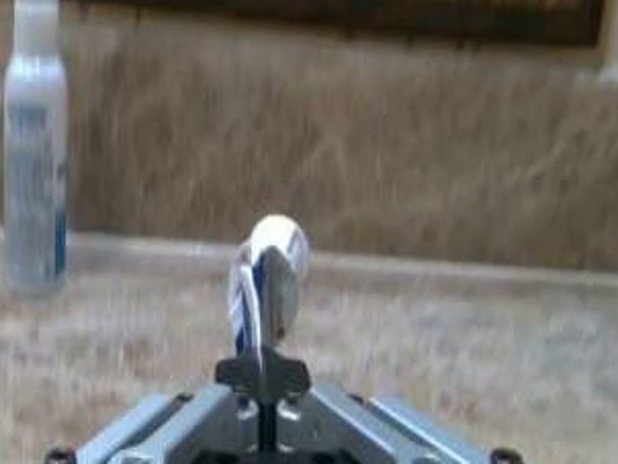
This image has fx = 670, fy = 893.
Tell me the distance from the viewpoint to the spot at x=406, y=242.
20.9 inches.
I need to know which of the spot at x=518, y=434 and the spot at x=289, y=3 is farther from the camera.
The spot at x=289, y=3.
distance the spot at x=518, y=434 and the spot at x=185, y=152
10.3 inches.
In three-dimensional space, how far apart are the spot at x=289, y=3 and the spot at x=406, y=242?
6.5 inches.
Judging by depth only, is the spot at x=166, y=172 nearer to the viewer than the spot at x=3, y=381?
No.
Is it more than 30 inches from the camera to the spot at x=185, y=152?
No.
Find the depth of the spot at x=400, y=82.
19.7 inches.
